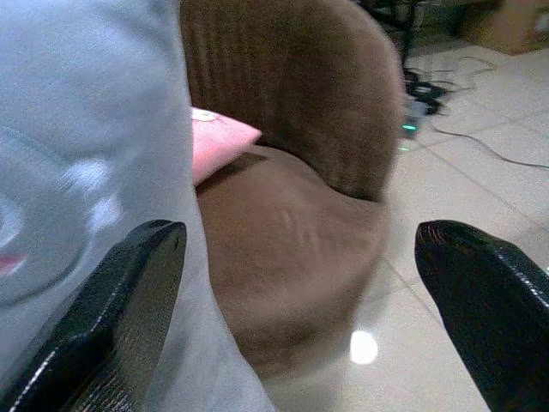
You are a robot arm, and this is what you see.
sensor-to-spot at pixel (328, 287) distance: 21.6 in
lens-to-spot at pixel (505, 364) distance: 2.7 in
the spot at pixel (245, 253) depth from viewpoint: 21.8 in
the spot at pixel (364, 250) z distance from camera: 23.4 in
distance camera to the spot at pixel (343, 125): 24.7 in
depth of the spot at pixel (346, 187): 26.7 in
